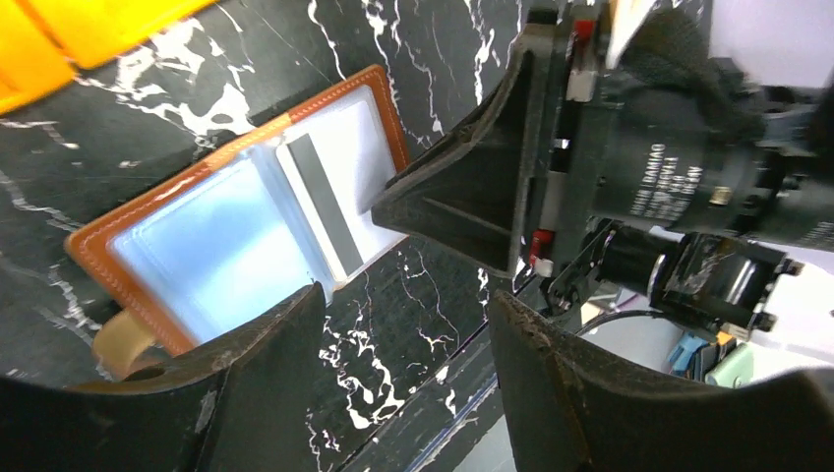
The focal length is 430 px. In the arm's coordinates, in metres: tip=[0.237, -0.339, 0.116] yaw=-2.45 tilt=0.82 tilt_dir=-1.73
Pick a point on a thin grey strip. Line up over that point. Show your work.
Thin grey strip: pixel (302, 149)
Where the gripper would land: (297, 226)
Error right in the image ≈ 0.007 m
Error up in the image ≈ 0.037 m
Image right, in the arm's axes = (cos(yaw), sin(yaw)) = (cos(-2.45), sin(-2.45)) = (-0.770, -0.638)
Image up, in the arm's axes = (-sin(yaw), cos(yaw)) = (0.638, -0.770)
Move = error right × image right + error up × image up = 0.007 × (-0.770, -0.638) + 0.037 × (0.638, -0.770) = (0.018, -0.033) m
Target = tip + move = (0.237, -0.339) + (0.018, -0.033) = (0.255, -0.372) m
Distance to move = √(0.018² + (-0.033)²) = 0.038 m
Lined up before moving (within 0.02 m)? 0.038 ≥ 0.02, so no
